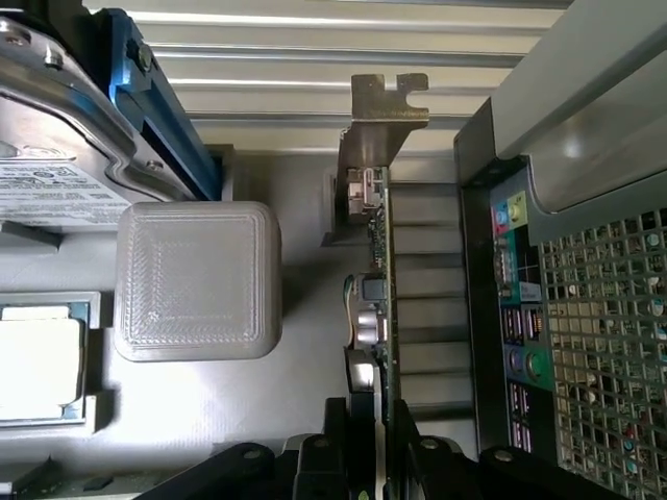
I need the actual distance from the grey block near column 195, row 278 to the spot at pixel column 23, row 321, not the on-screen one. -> Best guess: 16.7 cm.
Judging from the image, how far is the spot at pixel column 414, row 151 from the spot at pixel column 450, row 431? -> Best guess: 15.1 cm.
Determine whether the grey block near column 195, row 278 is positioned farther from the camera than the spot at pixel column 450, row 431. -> no
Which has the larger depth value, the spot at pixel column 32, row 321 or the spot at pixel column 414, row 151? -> The spot at pixel column 414, row 151 is the farther one.
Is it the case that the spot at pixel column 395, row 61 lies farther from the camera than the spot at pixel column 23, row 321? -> yes
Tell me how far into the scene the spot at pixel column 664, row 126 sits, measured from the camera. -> That's 10.8 cm.
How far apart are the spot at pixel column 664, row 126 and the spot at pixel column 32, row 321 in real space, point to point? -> Around 24.8 cm.
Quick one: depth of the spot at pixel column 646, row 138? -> The camera is 11.5 cm from the spot at pixel column 646, row 138.
